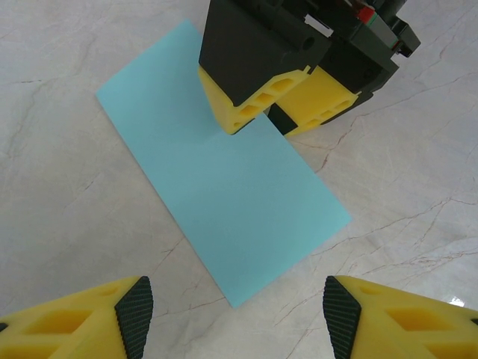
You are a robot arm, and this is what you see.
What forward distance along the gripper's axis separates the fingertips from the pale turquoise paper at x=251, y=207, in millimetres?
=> about 109 mm
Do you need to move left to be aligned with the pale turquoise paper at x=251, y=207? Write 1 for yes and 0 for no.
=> 0
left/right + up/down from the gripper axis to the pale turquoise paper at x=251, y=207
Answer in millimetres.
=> right: 11 mm, down: 35 mm
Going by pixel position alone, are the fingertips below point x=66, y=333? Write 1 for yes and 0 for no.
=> 0
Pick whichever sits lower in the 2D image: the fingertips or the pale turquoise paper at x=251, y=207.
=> the fingertips
